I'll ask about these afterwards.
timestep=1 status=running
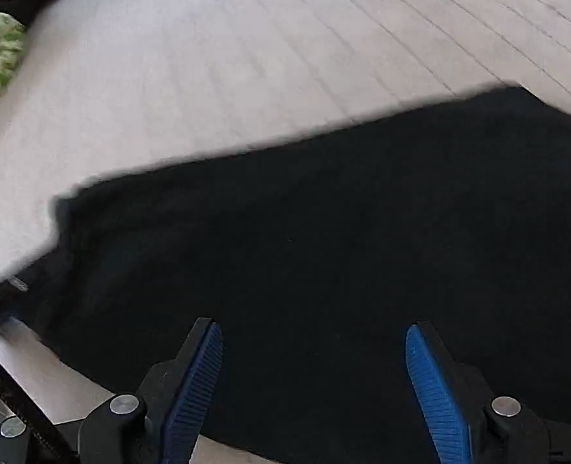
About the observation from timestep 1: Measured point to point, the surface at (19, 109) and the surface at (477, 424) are 0.594 m apart.
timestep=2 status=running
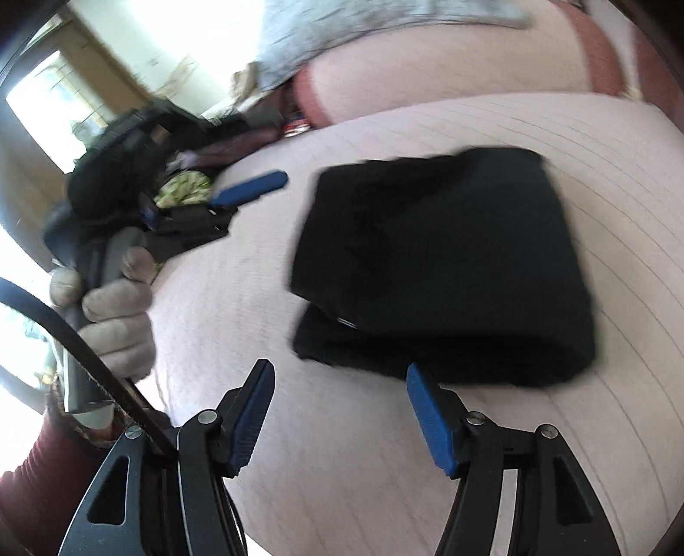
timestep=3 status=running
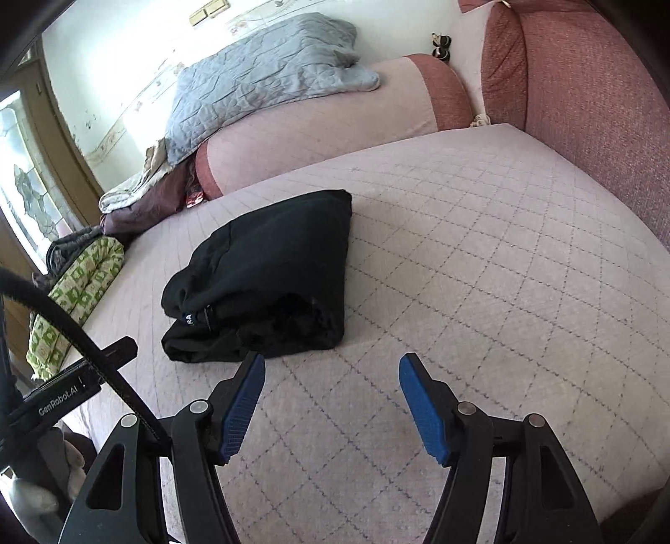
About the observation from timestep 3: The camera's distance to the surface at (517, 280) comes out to 0.156 m.
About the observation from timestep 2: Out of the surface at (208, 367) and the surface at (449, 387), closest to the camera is the surface at (449, 387).
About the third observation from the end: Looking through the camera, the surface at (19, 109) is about 0.444 m away.
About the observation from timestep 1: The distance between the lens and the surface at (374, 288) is 0.189 m.
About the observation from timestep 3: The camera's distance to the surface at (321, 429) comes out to 0.137 m.
